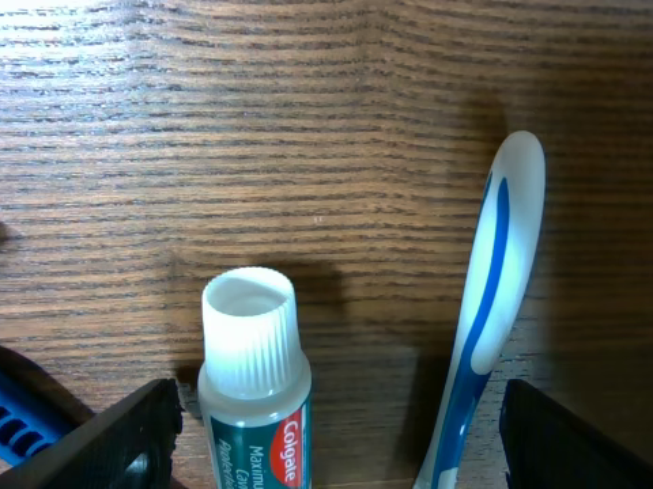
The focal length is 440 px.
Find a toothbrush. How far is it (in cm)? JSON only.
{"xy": [512, 205], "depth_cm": 7.6}
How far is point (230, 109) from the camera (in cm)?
7.6
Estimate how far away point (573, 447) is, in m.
0.067
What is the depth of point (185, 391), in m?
0.104
